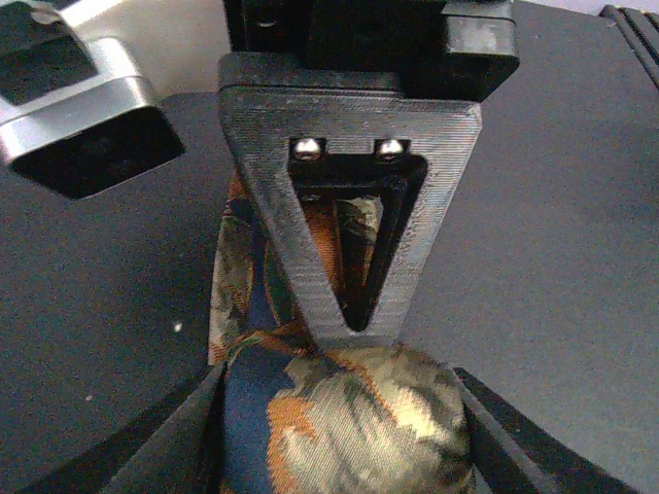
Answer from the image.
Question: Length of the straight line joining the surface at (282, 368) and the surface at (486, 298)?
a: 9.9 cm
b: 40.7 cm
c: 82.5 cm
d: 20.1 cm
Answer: a

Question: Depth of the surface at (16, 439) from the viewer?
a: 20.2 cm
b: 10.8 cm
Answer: b

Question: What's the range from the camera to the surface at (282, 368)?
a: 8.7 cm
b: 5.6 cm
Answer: a

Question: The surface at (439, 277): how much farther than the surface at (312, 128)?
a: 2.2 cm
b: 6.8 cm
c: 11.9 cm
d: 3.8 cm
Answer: b

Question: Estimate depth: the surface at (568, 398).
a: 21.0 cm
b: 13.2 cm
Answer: b

